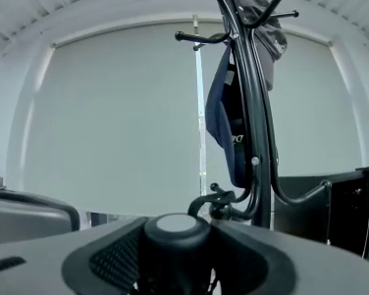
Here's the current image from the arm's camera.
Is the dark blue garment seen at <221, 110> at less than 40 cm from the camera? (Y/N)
Y
